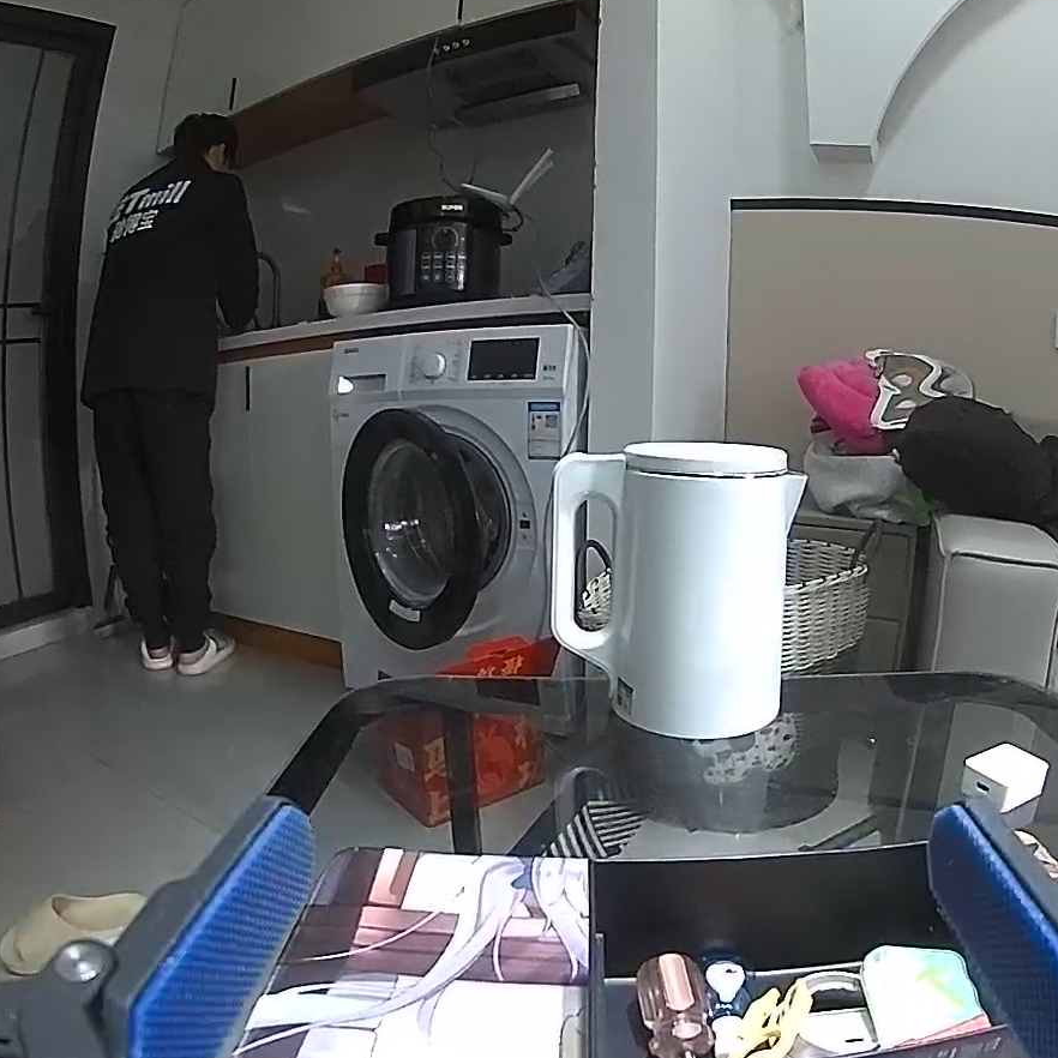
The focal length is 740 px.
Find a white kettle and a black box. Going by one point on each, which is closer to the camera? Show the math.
White kettle: pixel (690, 642), depth ≈ 56.7 cm
Black box: pixel (797, 913), depth ≈ 30.2 cm
Comparison: 30.2 < 56.7
Answer: black box
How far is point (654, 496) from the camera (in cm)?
55.2
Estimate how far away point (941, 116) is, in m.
1.439
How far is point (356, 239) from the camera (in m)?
2.071
